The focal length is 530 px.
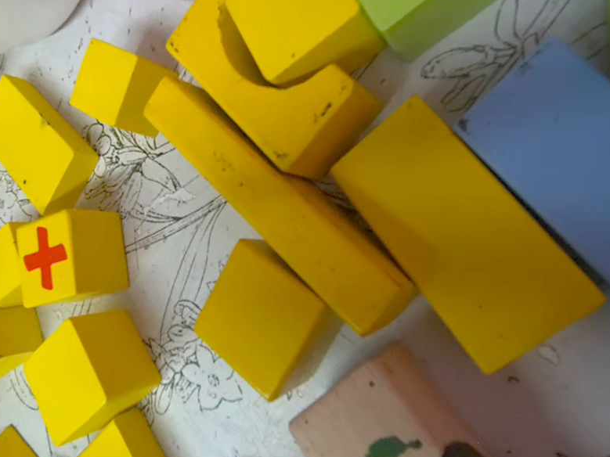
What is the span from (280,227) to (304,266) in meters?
0.011

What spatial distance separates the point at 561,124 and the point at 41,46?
203mm

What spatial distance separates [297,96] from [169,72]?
6.6cm

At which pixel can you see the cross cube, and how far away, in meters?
(69, 258), 0.171 meters

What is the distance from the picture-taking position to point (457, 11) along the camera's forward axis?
0.148 meters

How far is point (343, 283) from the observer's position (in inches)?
5.44

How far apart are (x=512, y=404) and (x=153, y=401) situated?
0.372 feet

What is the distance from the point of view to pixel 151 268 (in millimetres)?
194

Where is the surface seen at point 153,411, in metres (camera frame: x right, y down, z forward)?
(-0.056, 0.062, 0.192)

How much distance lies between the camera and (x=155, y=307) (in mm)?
193

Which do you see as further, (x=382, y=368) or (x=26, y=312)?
(x=26, y=312)

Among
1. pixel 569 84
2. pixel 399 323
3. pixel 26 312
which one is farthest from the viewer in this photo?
pixel 26 312

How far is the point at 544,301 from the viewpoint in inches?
5.43

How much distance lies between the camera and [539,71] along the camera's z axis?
138 millimetres

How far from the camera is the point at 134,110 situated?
177mm

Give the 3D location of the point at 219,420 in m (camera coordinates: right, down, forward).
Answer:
(-0.030, 0.060, 0.183)

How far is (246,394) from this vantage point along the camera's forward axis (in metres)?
0.180
